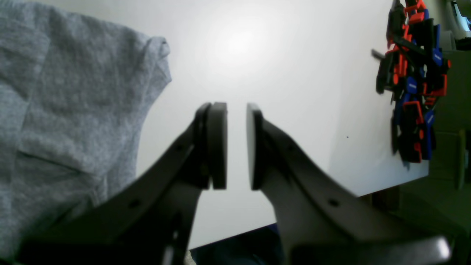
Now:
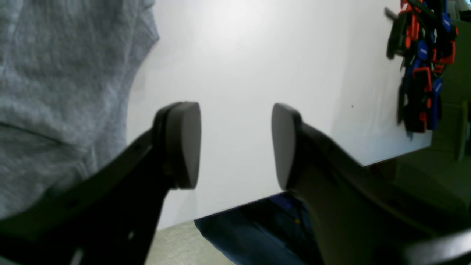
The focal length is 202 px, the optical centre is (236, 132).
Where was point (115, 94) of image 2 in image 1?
[130, 128]
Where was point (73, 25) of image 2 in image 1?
[100, 71]
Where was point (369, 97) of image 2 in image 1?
[363, 129]
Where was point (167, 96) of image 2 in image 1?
[175, 129]
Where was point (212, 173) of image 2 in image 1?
[213, 202]
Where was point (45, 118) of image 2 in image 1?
[69, 150]
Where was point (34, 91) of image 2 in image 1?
[61, 126]
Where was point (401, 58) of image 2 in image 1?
[390, 93]
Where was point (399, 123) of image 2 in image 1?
[394, 153]
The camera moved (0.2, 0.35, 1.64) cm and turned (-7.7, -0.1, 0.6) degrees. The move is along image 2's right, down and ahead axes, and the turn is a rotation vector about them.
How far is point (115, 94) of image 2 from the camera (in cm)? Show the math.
Match in image 1: (130, 128)
Lens distortion: small
With the camera's turn undone = (130, 128) rotated by (7.7, 0.1, -0.6) degrees = (129, 102)
Parallax in x = 129 − 115 = 14 px
Pixels from centre = 129 − 236 = -107 px
Depth = (focal length × move right − pixels from centre × move ahead) ÷ parallax = (202 × 0.2 − (-107) × 1.64) ÷ 14 = (40.4 − (-175.48)) ÷ 14 = 215.88 ÷ 14 = 15.4 cm
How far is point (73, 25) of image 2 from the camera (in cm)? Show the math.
Match in image 1: (100, 71)
Lens distortion: small
With the camera's turn undone = (100, 71) rotated by (7.7, 0.1, -0.6) degrees = (93, 42)
Parallax in x = 93 − 73 = 20 px
Pixels from centre = 93 − 236 = -143 px
Depth = (focal length × move right − pixels from centre × move ahead) ÷ parallax = (202 × 0.2 − (-143) × 1.64) ÷ 20 = (40.4 − (-234.52)) ÷ 20 = 274.92 ÷ 20 = 13.7 cm
